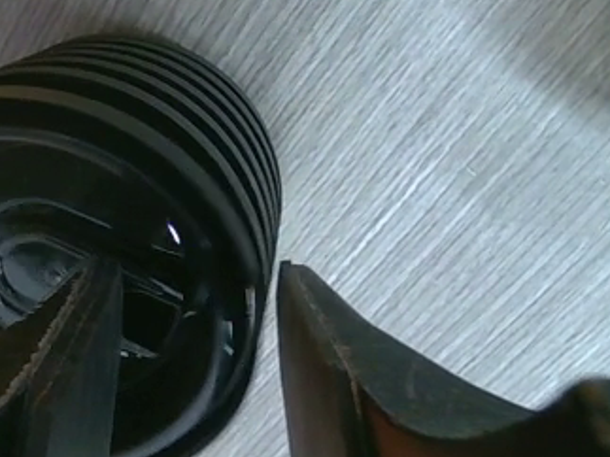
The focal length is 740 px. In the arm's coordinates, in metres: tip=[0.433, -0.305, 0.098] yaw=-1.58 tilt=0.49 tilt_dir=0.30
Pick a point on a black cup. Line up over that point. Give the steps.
Black cup: at (118, 148)
Where the gripper would land: (196, 270)
Offset right in the picture ≈ -0.013 m
Offset up in the picture ≈ 0.029 m
Picture right, in the arm's axes = (cos(yaw), sin(yaw)) = (cos(-1.58), sin(-1.58)) = (-0.009, -1.000)
Picture up, in the arm's axes = (-sin(yaw), cos(yaw)) = (1.000, -0.009)
Move = offset right * picture right + offset up * picture up = -0.013 * (-0.009, -1.000) + 0.029 * (1.000, -0.009) = (0.029, 0.013) m
New position = tip + move = (0.433, -0.305) + (0.029, 0.013) = (0.462, -0.292) m
Length of the move = sqrt(0.029^2 + 0.013^2) = 0.032 m
Lined up to begin with (within 0.02 m)? 0.032 >= 0.02, so no
